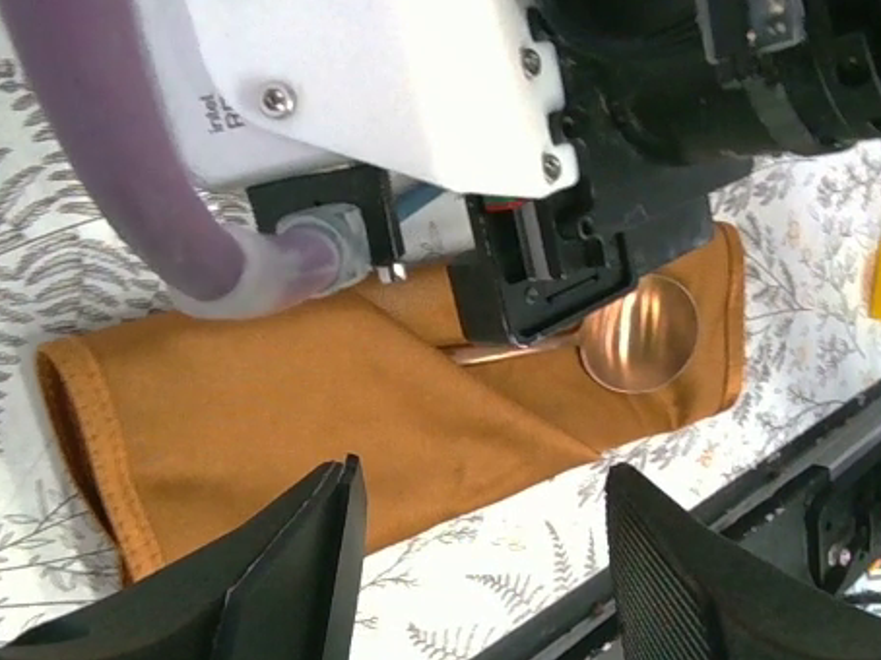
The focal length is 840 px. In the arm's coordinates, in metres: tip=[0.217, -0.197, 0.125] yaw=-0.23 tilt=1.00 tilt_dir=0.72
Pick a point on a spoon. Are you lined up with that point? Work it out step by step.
Spoon: at (639, 332)
Spot straight below the gripper: (232, 401)
Gap right in the image ≈ 0.166 m
Gap up in the image ≈ 0.010 m
Image right, in the arm's axes = (cos(yaw), sin(yaw)) = (cos(-0.23), sin(-0.23)) = (0.974, -0.228)
Image up, in the arm's axes = (-sin(yaw), cos(yaw)) = (0.228, 0.974)
Move = gap right × image right + gap up × image up = 0.166 × (0.974, -0.228) + 0.010 × (0.228, 0.974) = (0.164, -0.028) m
Goal = tip + move = (0.217, -0.197) + (0.164, -0.028) = (0.381, -0.225) m
Distance to move = √(0.164² + (-0.028)²) = 0.166 m
Lined up (within 0.02 m)? 0.166 ≥ 0.02, so no
